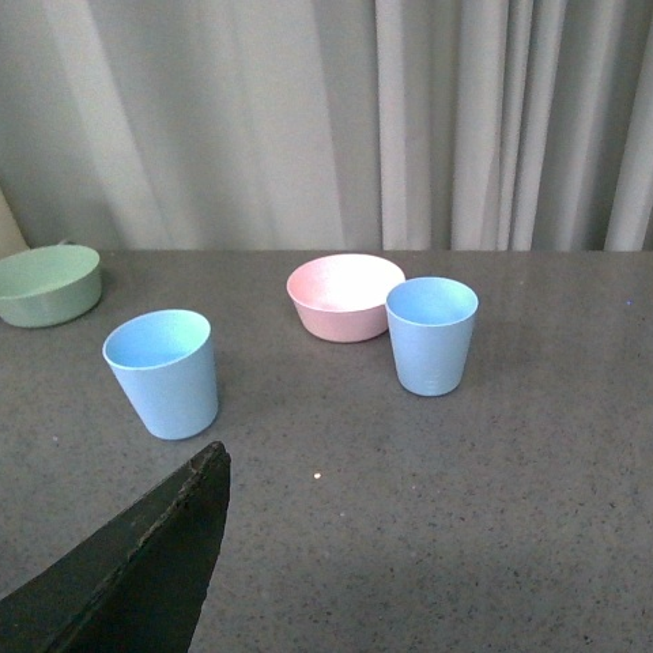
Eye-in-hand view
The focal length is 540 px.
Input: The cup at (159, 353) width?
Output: 0.070 m
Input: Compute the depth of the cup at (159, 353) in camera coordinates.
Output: 0.437 m
